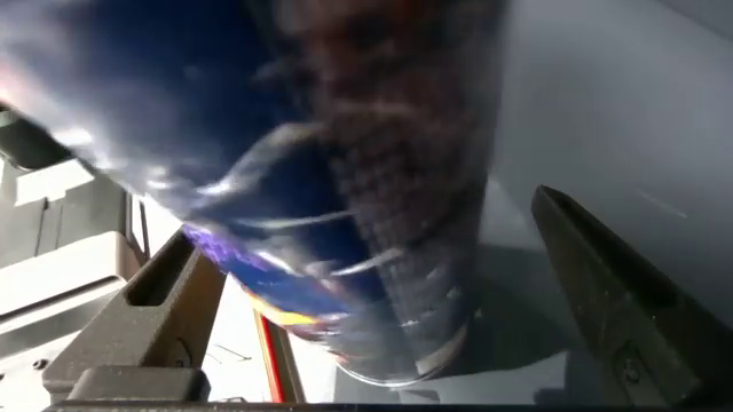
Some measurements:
the depth at point (521, 132)?
=> 0.223 m.
I want to know how far point (674, 248) is from the camera.
=> 0.177 m.
how far between point (660, 386) and point (640, 385)
=> 0.006 m.
What's the depth to point (640, 385)?
=> 0.075 m.
Give me the direct distance from point (682, 385) to point (489, 340).
=> 0.104 m.
Between point (632, 179) and point (521, 132), what's the distance?
=> 0.063 m.
